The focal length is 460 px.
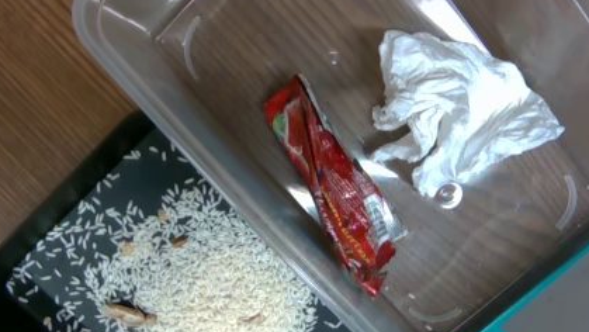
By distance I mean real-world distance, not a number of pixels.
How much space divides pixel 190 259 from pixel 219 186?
0.118 m

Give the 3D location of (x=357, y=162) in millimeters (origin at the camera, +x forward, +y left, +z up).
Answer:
(309, -42, 2)

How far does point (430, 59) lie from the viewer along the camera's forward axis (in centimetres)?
24.9

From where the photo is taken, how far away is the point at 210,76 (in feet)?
0.975

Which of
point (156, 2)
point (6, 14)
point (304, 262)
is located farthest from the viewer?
point (6, 14)

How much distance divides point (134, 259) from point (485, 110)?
24.4cm

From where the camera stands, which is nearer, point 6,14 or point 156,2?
point 156,2

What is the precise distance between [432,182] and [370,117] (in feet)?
0.199

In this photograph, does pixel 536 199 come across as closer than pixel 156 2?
No

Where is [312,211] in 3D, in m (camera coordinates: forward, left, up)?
(0.307, -0.012, -0.031)

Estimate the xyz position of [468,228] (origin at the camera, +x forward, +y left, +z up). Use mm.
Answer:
(321, -123, -44)

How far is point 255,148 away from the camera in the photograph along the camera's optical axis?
0.998 feet

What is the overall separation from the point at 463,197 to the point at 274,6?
18.0cm

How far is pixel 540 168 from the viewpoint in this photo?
31.9cm

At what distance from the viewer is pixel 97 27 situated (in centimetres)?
19.6

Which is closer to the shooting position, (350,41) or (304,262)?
(304,262)

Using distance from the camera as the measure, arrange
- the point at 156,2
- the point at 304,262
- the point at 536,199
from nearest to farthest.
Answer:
the point at 304,262 < the point at 156,2 < the point at 536,199

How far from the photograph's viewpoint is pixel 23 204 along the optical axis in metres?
0.298

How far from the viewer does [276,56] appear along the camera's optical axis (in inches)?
11.78

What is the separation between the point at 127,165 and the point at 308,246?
0.134 meters

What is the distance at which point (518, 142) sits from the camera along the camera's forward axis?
27.9 cm

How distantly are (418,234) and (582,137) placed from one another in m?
0.126

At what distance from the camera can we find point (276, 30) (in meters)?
0.297
